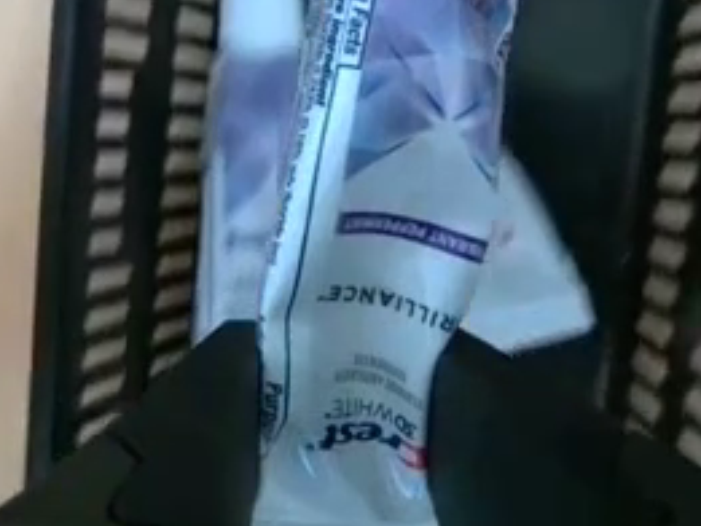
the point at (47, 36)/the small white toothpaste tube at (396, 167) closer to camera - The small white toothpaste tube at (396, 167)
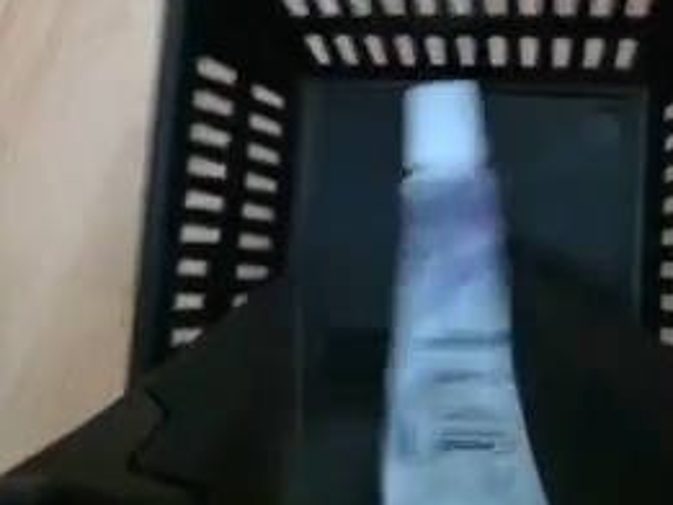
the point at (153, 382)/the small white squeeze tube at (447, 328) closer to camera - The point at (153, 382)
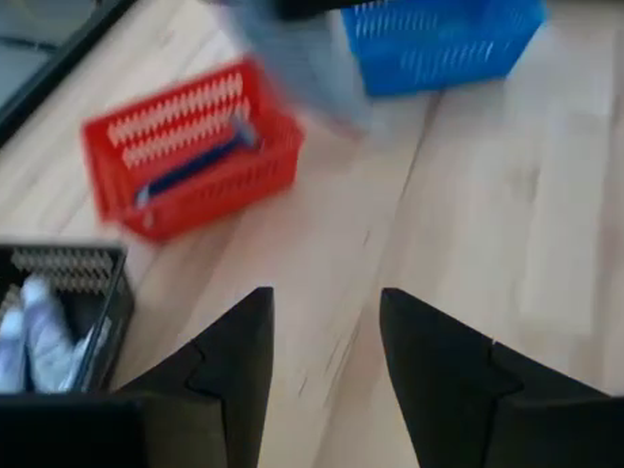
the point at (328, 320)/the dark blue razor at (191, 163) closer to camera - The point at (328, 320)
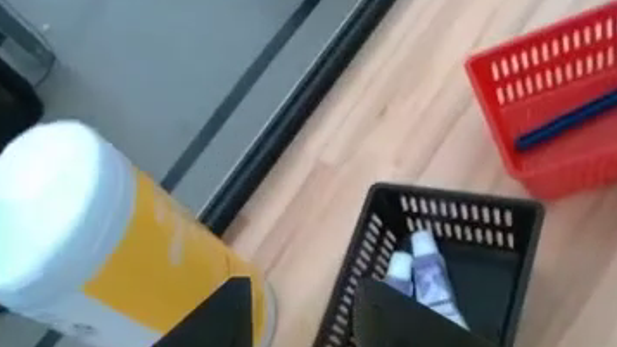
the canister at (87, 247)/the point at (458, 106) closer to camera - The canister at (87, 247)
